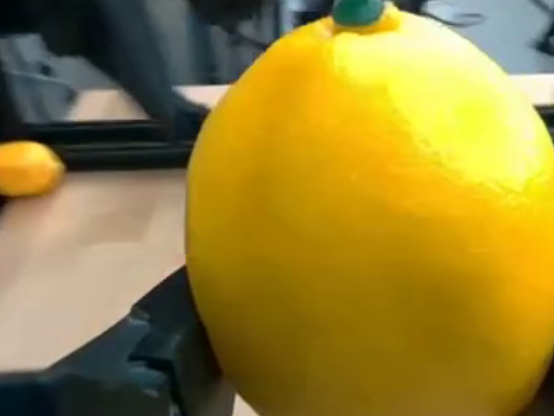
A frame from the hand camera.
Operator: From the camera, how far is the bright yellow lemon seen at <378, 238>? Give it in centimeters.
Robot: Approx. 6.5 centimeters.
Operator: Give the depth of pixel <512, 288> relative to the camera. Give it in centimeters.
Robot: Approx. 6.6 centimeters.
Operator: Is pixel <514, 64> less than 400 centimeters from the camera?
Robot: Yes.
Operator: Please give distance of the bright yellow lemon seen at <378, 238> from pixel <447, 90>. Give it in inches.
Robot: Approx. 0.8 inches.
